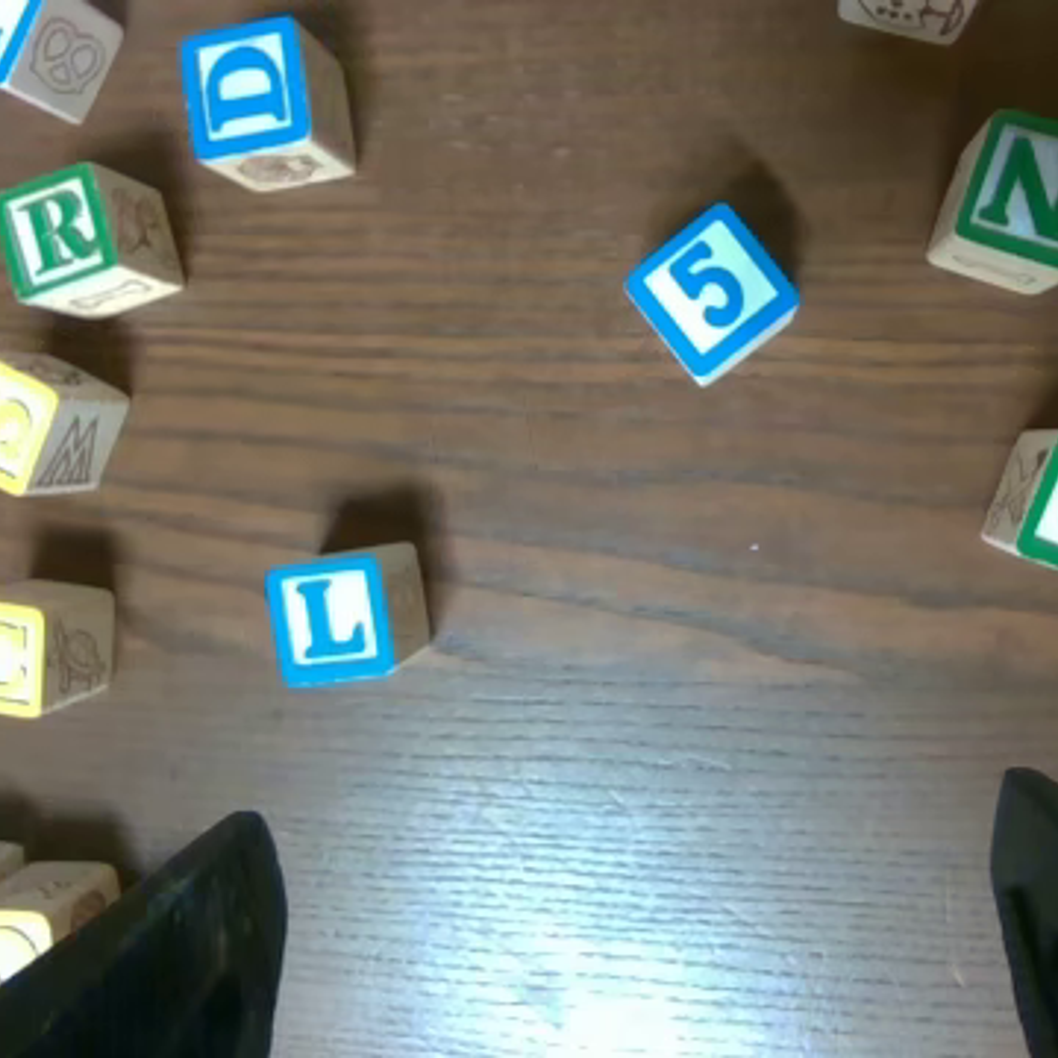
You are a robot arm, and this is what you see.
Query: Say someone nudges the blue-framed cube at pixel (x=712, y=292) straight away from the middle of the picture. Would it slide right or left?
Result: right
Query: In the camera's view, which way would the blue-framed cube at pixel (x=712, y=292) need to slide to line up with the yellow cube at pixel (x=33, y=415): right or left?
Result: left
